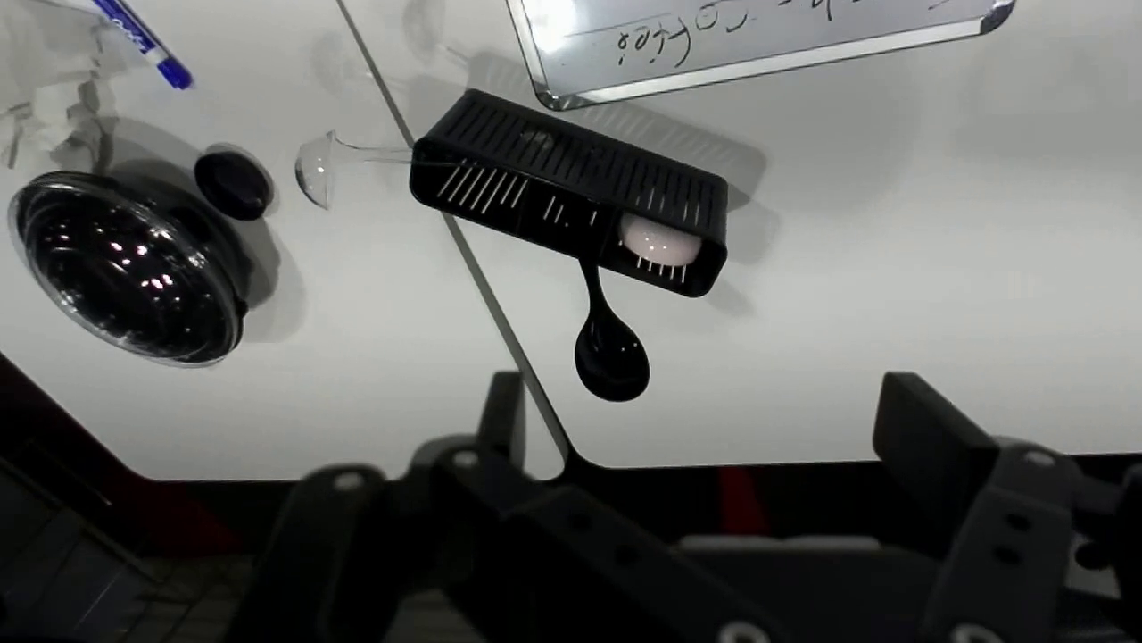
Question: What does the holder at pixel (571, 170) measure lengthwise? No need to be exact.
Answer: ~25 centimetres

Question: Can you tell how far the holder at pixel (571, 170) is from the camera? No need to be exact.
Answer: ~52 centimetres

